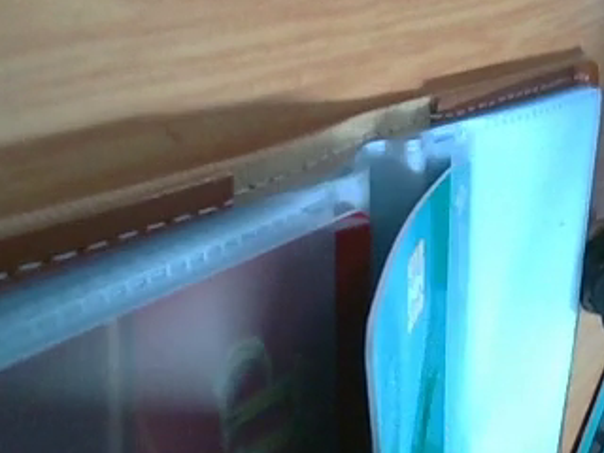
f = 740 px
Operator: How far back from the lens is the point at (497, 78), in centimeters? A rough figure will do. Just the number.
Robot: 12
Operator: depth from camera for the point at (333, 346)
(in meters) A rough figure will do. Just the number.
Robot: 0.10
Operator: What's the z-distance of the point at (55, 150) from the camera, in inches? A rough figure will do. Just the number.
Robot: 3
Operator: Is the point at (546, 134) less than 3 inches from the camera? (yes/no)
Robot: No
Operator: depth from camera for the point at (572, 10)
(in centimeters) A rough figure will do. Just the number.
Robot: 14
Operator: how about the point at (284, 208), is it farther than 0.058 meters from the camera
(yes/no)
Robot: Yes
